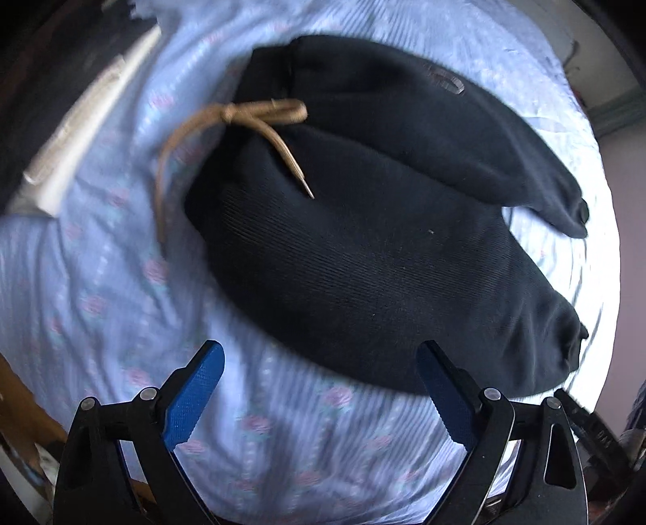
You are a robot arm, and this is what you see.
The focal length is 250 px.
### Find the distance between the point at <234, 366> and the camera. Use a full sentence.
The point at <234, 366> is at a depth of 160 mm.

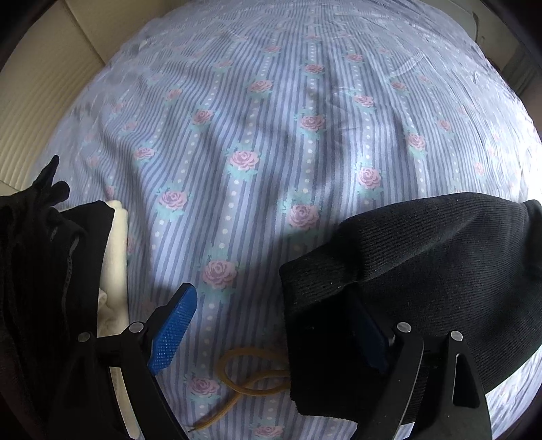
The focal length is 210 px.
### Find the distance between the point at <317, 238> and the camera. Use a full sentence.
The point at <317, 238> is at a depth of 132 mm.

